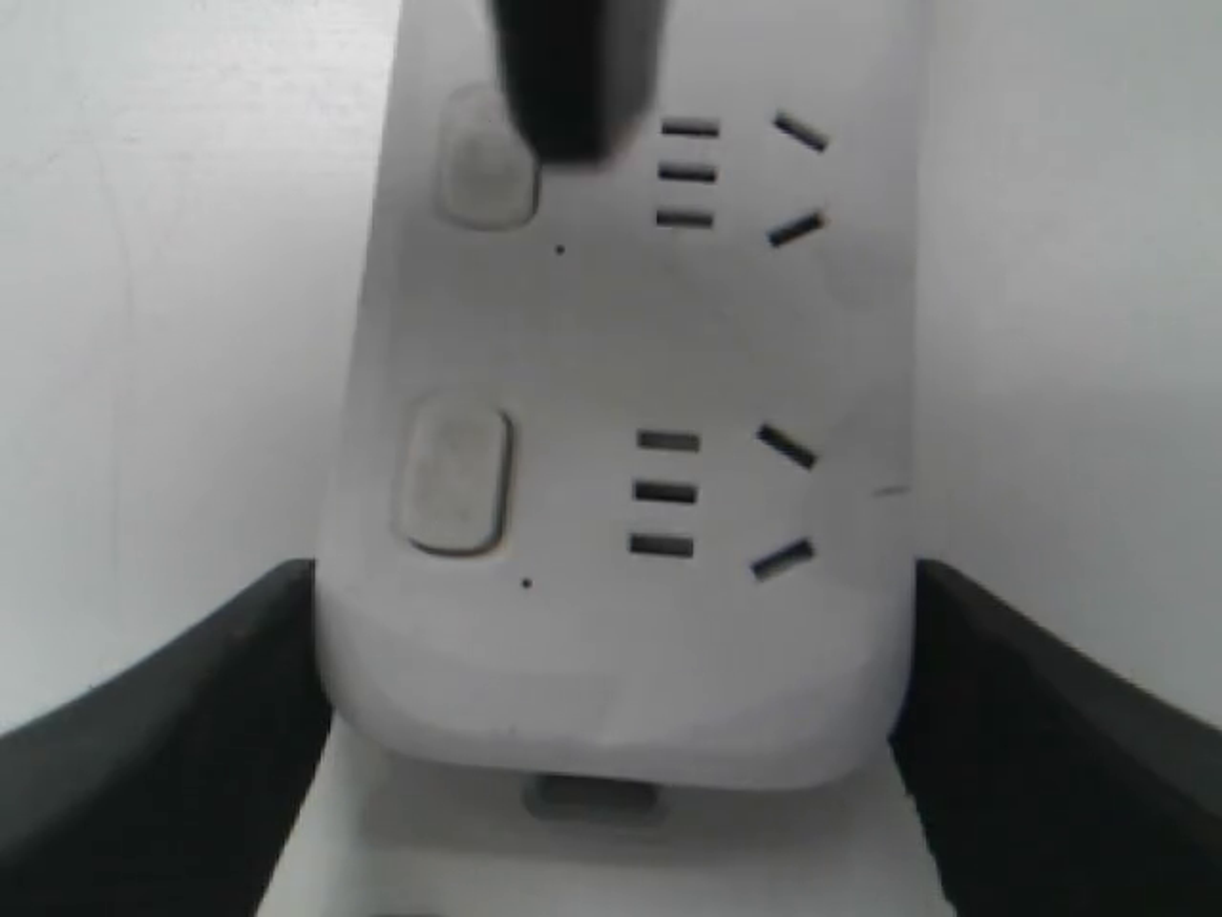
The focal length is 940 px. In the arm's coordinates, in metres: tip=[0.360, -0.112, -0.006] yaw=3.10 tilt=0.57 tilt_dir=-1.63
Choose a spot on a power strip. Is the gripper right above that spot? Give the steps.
Power strip: pixel (611, 650)
Where the gripper would land: (620, 666)
Offset right in the picture: about -0.001 m
Offset up in the picture: about 0.003 m
Picture right, in the arm's axes = (cos(yaw), sin(yaw)) = (cos(3.10), sin(3.10)) = (-0.999, 0.042)
Picture up, in the arm's axes = (-sin(yaw), cos(yaw)) = (-0.042, -0.999)
Move = offset right * picture right + offset up * picture up = -0.001 * (-0.999, 0.042) + 0.003 * (-0.042, -0.999) = (0.001, -0.003) m
New position = tip + move = (0.360, -0.112) + (0.001, -0.003) = (0.361, -0.115) m
Length of the move = sqrt(0.001^2 + (-0.003)^2) = 0.003 m
Lined up (within 0.02 m)? 0.003 < 0.02, so yes
